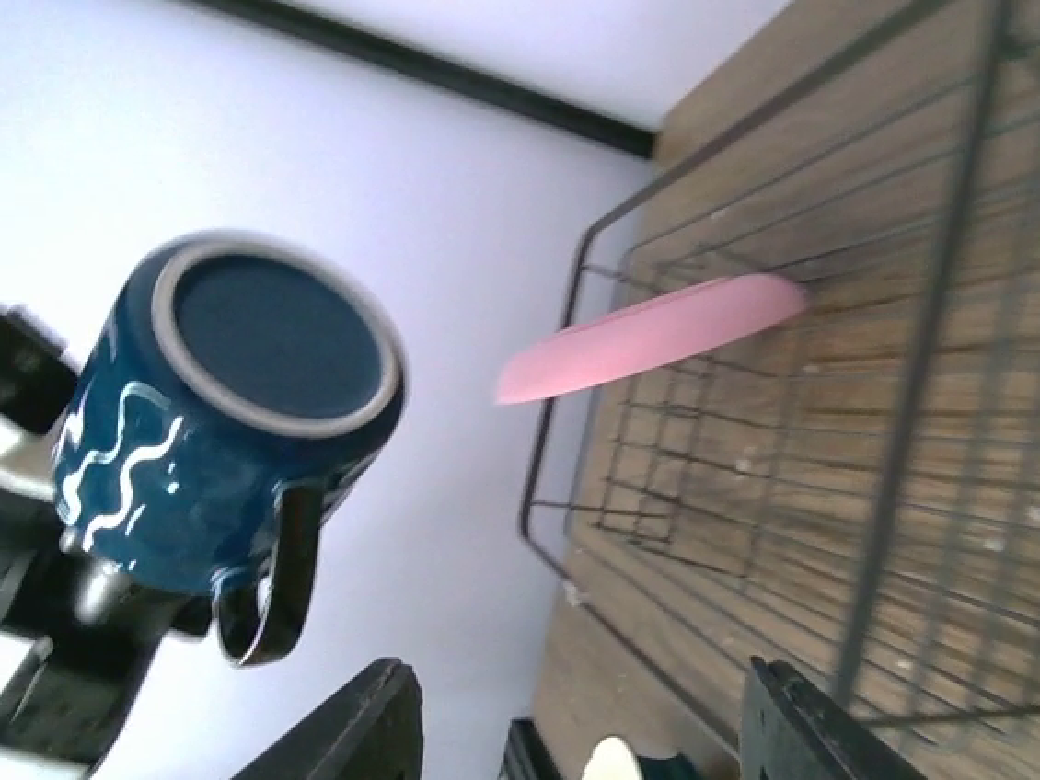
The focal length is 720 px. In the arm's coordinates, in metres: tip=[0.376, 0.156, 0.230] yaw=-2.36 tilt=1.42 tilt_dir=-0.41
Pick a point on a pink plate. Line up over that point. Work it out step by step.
Pink plate: at (674, 326)
Going straight down, the gripper lands at: (582, 700)
Gap right in the image ≈ -0.113 m, ignoring height (the point only appears right of the landing spot because of the viewpoint)
Gap up in the image ≈ 0.247 m
Image right, in the arm's axes = (cos(yaw), sin(yaw)) = (cos(-2.36), sin(-2.36)) = (-0.710, -0.704)
Image up, in the arm's axes = (-sin(yaw), cos(yaw)) = (0.704, -0.710)
Move = gap right × image right + gap up × image up = -0.113 × (-0.710, -0.704) + 0.247 × (0.704, -0.710) = (0.254, -0.096) m
Target = tip + move = (0.376, 0.156) + (0.254, -0.096) = (0.630, 0.060) m
Distance to move = √(0.254² + (-0.096)²) = 0.272 m
Already lined up (within 0.02 m)? 0.272 ≥ 0.02, so no
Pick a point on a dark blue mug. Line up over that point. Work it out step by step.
Dark blue mug: at (240, 394)
Going straight down, the gripper lands at: (582, 700)
Gap right in the image ≈ -0.068 m
Gap up in the image ≈ 0.096 m
Image right, in the arm's axes = (cos(yaw), sin(yaw)) = (cos(-2.36), sin(-2.36)) = (-0.710, -0.704)
Image up, in the arm's axes = (-sin(yaw), cos(yaw)) = (0.704, -0.710)
Move = gap right × image right + gap up × image up = -0.068 × (-0.710, -0.704) + 0.096 × (0.704, -0.710) = (0.116, -0.020) m
Target = tip + move = (0.376, 0.156) + (0.116, -0.020) = (0.492, 0.136) m
Distance to move = √(0.116² + (-0.020)²) = 0.118 m
Already lined up (within 0.02 m)? 0.118 ≥ 0.02, so no
